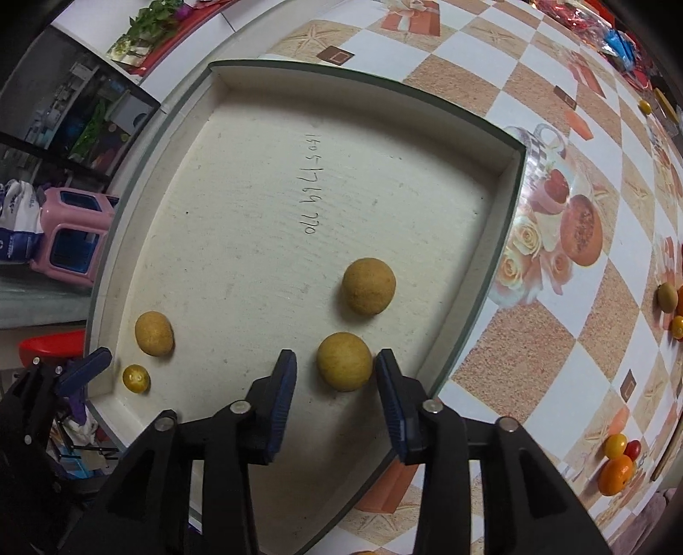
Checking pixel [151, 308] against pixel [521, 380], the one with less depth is pixel [521, 380].
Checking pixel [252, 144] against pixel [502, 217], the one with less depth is pixel [502, 217].
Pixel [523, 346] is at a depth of 0.118 meters.
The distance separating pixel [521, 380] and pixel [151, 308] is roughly 0.242 meters.
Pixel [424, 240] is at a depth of 0.127 meters.
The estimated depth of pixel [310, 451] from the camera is 0.132 meters.
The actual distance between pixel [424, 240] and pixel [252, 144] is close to 0.121 meters.
